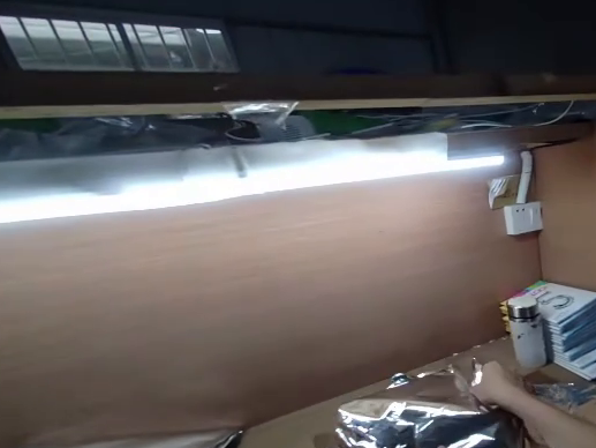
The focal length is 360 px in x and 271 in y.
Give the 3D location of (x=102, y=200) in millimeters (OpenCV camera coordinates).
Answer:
(-187, -28, 502)

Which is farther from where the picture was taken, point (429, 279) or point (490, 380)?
point (429, 279)

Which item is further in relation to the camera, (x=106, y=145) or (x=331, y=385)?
(x=331, y=385)

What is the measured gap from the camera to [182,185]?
49.3 cm

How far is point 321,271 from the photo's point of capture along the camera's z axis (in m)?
0.689

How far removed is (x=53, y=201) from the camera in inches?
19.98

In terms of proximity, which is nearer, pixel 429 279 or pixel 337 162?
pixel 337 162

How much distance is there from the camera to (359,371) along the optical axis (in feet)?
2.352

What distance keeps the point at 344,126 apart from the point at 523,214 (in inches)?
17.66

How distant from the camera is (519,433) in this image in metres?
0.418

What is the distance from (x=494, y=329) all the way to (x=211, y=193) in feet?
2.342

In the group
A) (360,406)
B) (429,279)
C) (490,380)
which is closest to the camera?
(490,380)

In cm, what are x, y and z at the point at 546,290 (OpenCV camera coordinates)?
(53.1, 19.0, 67.3)

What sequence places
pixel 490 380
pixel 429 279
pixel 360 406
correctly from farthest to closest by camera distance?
pixel 429 279 → pixel 360 406 → pixel 490 380

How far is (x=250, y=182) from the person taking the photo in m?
0.497

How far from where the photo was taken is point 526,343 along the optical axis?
587 millimetres

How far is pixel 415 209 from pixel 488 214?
17.9cm

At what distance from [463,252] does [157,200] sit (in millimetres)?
533

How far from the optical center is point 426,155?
502mm

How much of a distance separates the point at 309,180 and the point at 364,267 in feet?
0.912

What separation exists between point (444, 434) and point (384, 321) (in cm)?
29.6

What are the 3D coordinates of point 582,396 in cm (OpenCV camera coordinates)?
(47.5, 40.7, 47.6)

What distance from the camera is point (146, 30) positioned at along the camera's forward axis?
2.772 metres
